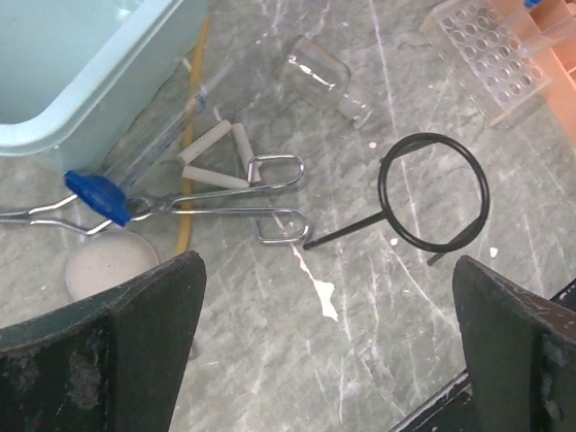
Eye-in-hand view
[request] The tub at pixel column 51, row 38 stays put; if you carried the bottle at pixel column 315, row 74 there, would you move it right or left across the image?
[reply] Left
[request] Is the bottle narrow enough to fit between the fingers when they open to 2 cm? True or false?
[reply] False
